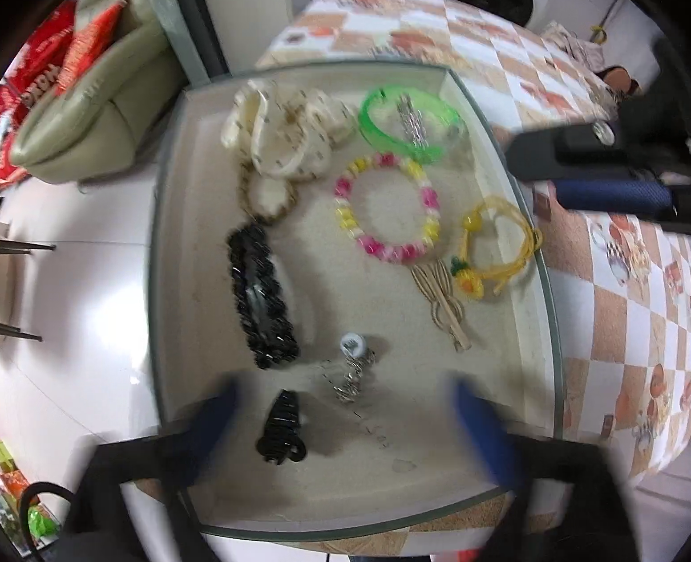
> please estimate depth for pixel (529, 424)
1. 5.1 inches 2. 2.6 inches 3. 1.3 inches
1
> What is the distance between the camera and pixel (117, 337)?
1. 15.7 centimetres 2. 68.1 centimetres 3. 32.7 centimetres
2
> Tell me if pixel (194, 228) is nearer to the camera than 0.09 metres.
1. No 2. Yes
1
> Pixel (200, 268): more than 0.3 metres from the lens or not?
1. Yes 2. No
2
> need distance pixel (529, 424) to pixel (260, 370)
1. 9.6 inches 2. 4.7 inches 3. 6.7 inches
3
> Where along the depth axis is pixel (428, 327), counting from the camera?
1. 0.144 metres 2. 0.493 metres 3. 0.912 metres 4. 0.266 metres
1
